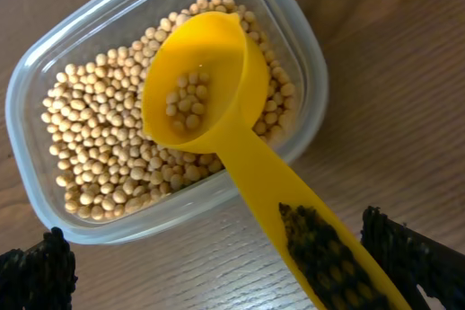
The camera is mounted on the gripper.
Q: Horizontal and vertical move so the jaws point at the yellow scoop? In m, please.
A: The sideways and vertical offset from the gripper's axis to the yellow scoop is 0.002 m to the right and 0.056 m up.
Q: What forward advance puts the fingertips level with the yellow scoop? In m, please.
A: Along where the gripper points, the separation between its tips and the yellow scoop is 0.081 m.
